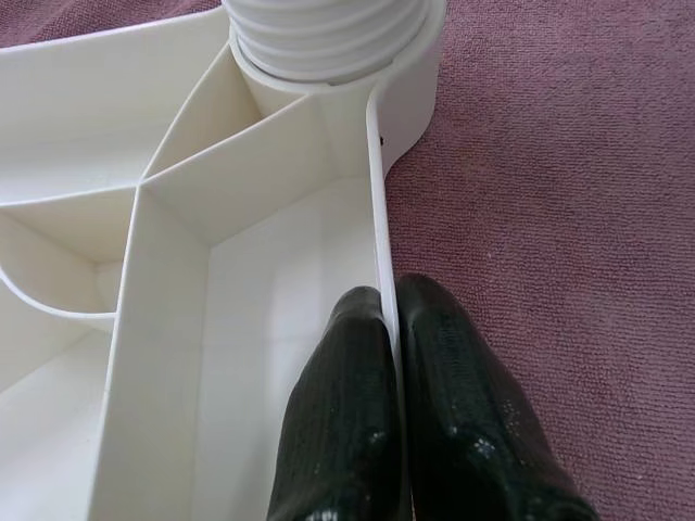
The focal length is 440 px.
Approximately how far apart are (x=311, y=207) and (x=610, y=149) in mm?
94

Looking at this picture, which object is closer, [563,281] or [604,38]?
[563,281]

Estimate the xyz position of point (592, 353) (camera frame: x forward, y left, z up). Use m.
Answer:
(0.111, -0.060, -0.024)

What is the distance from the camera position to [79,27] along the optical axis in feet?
0.713

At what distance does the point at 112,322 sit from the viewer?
0.370ft

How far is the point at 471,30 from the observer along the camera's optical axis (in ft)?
0.534

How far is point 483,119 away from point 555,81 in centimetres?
2.7

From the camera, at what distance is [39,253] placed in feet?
0.463

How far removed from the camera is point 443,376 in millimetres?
62

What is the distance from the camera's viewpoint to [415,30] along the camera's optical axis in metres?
0.112

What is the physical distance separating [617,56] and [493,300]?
3.82 inches

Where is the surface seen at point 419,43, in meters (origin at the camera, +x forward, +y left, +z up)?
(0.114, -0.017, 0.055)

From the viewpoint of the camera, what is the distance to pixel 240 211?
14.4 cm

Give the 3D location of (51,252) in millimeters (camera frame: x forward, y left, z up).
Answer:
(145, 99, 2)

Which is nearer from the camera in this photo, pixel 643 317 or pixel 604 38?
pixel 643 317

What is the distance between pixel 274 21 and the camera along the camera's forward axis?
104mm

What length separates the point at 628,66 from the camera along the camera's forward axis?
145 mm

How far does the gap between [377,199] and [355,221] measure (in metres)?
0.039

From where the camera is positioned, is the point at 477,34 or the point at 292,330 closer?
the point at 292,330

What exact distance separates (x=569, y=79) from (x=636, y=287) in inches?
2.91

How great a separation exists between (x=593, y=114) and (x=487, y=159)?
36mm
